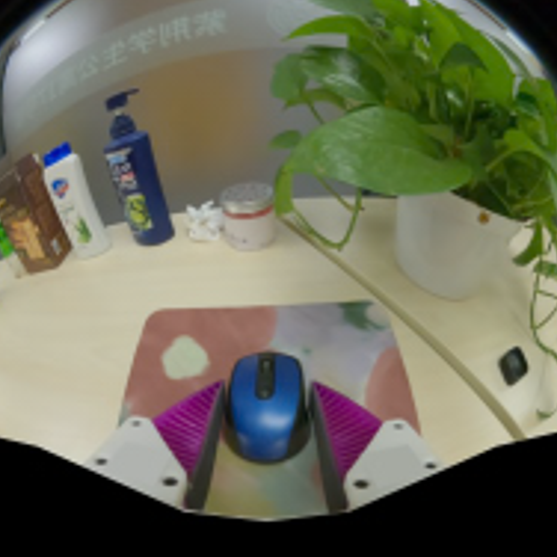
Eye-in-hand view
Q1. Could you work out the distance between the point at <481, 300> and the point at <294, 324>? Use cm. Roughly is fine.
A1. about 25cm

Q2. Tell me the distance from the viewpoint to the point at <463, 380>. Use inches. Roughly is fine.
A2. about 7in

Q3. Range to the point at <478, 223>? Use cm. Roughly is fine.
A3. about 18cm

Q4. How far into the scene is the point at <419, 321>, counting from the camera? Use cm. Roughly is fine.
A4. about 24cm

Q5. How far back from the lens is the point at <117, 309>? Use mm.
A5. about 271mm

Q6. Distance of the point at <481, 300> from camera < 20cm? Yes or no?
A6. no

